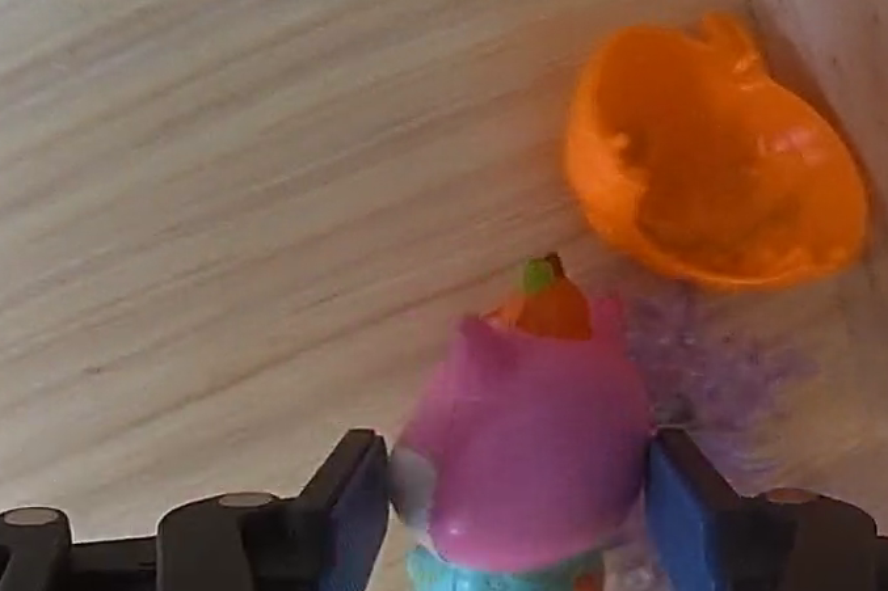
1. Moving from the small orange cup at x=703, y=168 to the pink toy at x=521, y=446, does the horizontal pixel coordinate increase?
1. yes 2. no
2
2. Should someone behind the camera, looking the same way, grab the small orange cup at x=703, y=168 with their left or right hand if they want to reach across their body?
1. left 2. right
1
